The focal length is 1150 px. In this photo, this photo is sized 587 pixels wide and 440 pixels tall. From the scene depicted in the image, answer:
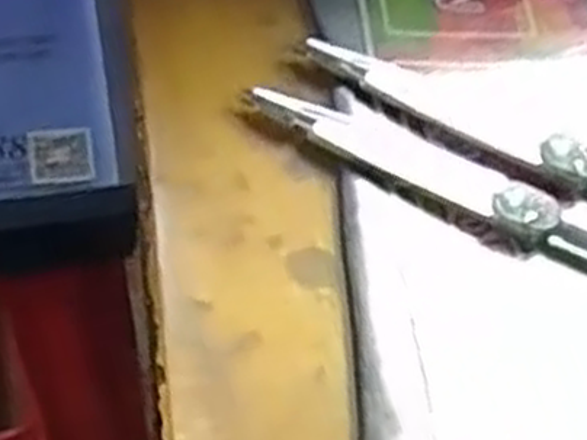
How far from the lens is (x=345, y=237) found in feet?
1.08

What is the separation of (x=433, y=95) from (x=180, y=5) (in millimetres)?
88

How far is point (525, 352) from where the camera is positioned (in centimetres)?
32.2

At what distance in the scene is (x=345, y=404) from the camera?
30.3cm

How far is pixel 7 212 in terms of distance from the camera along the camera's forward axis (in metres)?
0.43

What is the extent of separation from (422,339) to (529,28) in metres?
0.12

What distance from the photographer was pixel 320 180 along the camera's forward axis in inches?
13.34

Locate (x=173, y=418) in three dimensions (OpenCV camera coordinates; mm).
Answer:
(-31, 51, 294)

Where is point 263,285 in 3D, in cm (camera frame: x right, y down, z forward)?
(-0.8, 1.8, 32.2)

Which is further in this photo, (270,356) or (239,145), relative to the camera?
(239,145)

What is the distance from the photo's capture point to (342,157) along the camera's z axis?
34.1 cm

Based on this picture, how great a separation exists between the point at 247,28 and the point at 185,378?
0.410ft

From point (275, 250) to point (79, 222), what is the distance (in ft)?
0.44

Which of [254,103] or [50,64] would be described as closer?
[254,103]

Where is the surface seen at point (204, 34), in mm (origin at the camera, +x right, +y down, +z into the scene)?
(-29, -59, 368)

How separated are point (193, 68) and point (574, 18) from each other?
122mm

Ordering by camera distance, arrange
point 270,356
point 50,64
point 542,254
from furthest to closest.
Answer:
point 50,64, point 542,254, point 270,356

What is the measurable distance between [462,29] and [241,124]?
8.1 cm

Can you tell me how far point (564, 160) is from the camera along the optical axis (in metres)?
0.34

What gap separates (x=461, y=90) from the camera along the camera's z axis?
0.36m

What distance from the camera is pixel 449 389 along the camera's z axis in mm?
310

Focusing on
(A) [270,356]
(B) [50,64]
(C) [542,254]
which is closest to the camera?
(A) [270,356]
